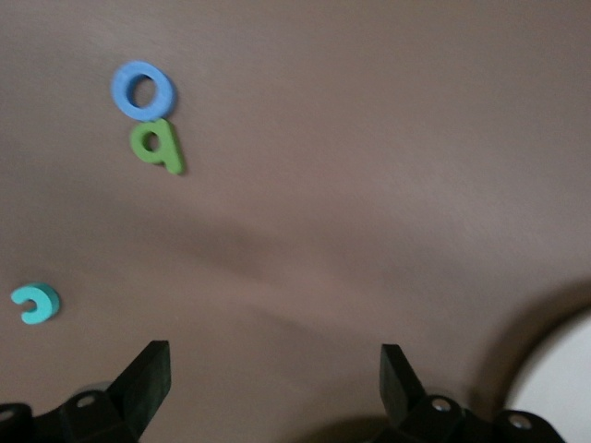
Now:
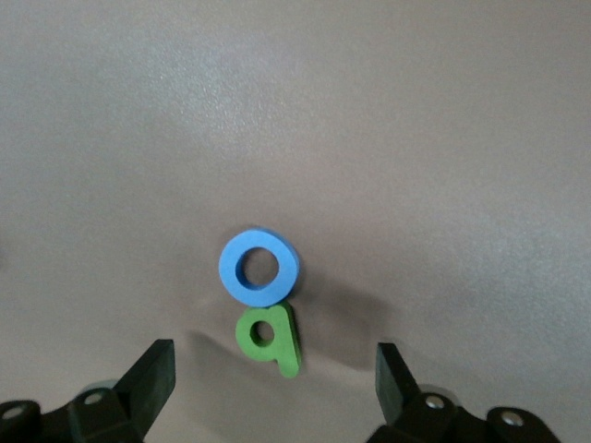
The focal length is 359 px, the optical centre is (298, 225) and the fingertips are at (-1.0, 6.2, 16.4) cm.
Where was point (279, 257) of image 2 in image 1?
[158, 82]
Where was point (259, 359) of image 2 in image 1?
[150, 161]
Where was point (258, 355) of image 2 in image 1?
[149, 158]
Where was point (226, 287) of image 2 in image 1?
[119, 106]
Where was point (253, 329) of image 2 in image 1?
[144, 138]
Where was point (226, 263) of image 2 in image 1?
[117, 88]
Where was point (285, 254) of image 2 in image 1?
[163, 80]
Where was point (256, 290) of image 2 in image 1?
[142, 108]
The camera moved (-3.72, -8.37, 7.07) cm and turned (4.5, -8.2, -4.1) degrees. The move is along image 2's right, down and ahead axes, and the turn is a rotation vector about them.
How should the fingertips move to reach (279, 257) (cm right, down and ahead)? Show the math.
Same point in image 1: (158, 82)
Lens distortion: small
With the camera's turn undone = (158, 82) rotated by (-4.5, 8.2, 4.1) degrees = (226, 112)
Shift in y = 112 - 257 = -145 px
Pixels from centre = 112 - 225 = -113 px
Depth = (focal length * move down - pixels from centre * move ahead) / shift = (359 * (-8.37) - (-113) * 7.07) / (-145) = (-3004.83 - (-798.91)) / (-145) = -2205.92 / (-145) = 15.2 cm
Right of the camera = (x - centre x) * depth / focal length = (279 - 298) * 15.2 / 359 = -0.8 cm
Down from the camera = (y - centre y) * depth / focal length = (257 - 225) * 15.2 / 359 = 1.4 cm
From the fingertips = (right, down, depth) - fingertips = (-0.8, 1.4, 15.2) - (-1.0, 6.2, 16.4) = (0.2, -4.8, -1.2) cm
Is that point where the fingertips would close? no
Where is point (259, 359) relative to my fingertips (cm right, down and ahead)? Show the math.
Same point in image 1: (150, 161)
Lens distortion: small
With the camera's turn undone = (150, 161) rotated by (-4.5, 8.2, 4.1) degrees = (212, 184)
Shift in y = 184 - 359 = -175 px
Pixels from centre = 184 - 225 = -41 px
Depth = (focal length * move down - pixels from centre * move ahead) / shift = (359 * (-8.37) - (-41) * 7.07) / (-175) = (-3004.83 - (-289.87)) / (-175) = -2714.96 / (-175) = 15.5 cm
Right of the camera = (x - centre x) * depth / focal length = (259 - 298) * 15.5 / 359 = -1.7 cm
Down from the camera = (y - centre y) * depth / focal length = (359 - 225) * 15.5 / 359 = 5.8 cm
From the fingertips = (right, down, depth) - fingertips = (-1.7, 5.8, 15.5) - (-1.0, 6.2, 16.4) = (-0.7, -0.4, -0.9) cm
Is that point where the fingertips would close? yes
